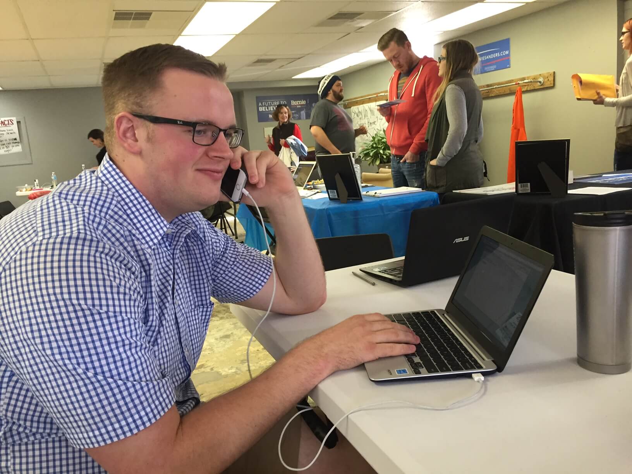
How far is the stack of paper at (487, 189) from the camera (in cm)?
290.1
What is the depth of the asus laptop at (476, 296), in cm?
91.2
